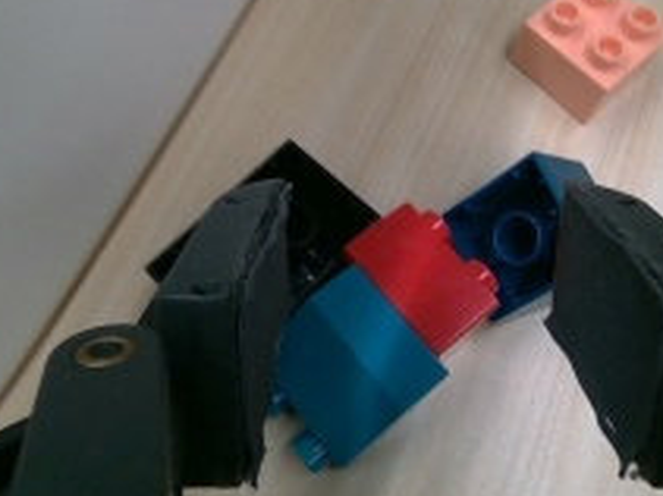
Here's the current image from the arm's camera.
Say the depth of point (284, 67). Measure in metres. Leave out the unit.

0.208

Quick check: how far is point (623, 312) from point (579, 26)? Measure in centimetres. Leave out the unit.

14.6

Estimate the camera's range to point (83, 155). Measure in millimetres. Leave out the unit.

156

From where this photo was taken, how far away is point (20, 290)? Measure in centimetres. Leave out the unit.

15.5

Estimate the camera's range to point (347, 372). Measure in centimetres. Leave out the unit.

14.7

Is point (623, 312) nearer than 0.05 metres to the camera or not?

No

